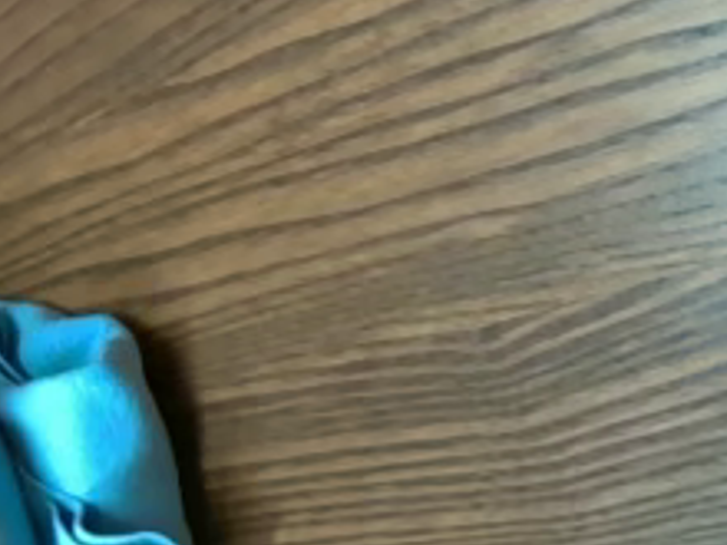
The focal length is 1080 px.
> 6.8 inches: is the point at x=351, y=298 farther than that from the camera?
Yes.
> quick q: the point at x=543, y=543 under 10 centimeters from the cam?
No.
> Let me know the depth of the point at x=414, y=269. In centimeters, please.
That's 22.4 centimeters.
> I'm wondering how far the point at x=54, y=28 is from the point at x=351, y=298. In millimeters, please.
Somewhere around 99 millimeters.
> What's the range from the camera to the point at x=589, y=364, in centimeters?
I'd say 20.6 centimeters.
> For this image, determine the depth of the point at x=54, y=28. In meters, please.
That's 0.265 meters.
